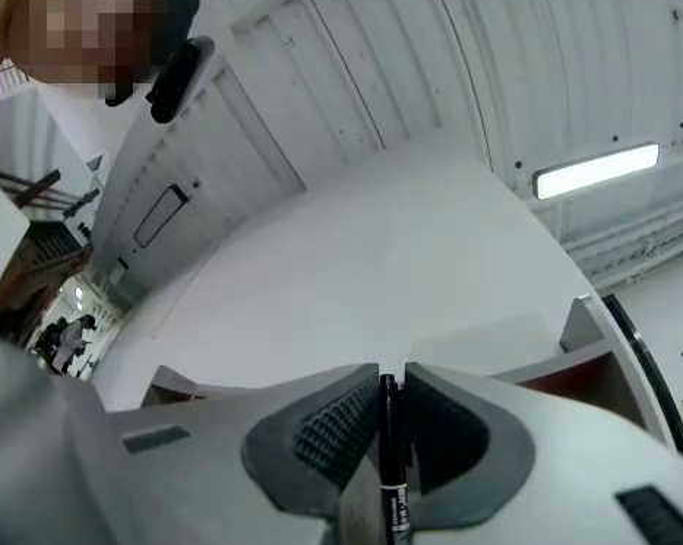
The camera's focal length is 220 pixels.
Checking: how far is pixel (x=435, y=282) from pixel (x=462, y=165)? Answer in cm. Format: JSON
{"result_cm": 57.1}
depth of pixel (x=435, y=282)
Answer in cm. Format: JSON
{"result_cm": 39.8}
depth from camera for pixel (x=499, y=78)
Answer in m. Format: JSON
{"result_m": 0.895}
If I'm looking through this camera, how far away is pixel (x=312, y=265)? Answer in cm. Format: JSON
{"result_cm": 72.2}
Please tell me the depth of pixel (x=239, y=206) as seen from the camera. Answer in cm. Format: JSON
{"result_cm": 205.0}
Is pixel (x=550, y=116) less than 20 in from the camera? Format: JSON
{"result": false}
